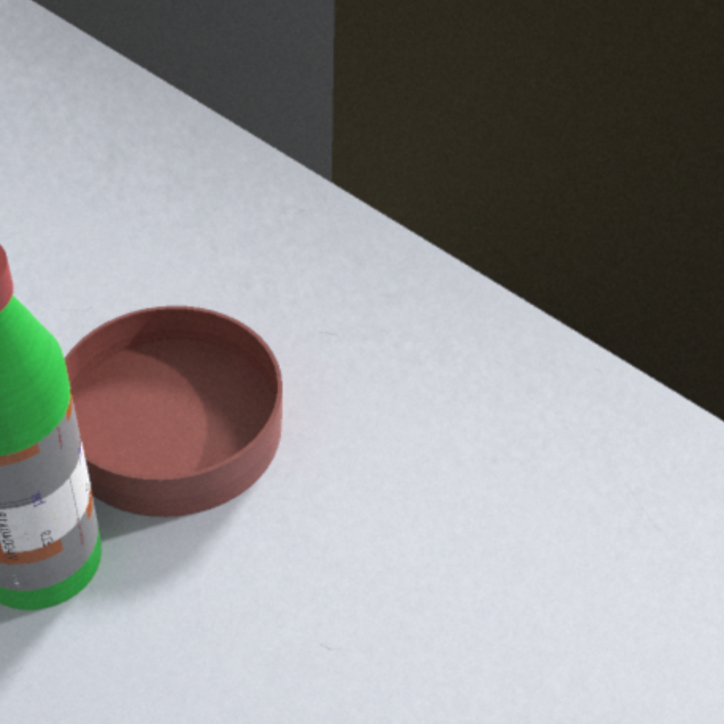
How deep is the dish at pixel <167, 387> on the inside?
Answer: roughly 2 centimeters
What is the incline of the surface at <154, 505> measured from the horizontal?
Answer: roughly 88°
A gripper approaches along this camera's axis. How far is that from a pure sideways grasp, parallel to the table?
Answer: roughly 48°
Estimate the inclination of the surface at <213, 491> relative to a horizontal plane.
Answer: roughly 88°
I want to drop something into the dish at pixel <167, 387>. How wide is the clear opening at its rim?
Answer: roughly 10 centimeters
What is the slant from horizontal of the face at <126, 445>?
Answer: roughly 0°
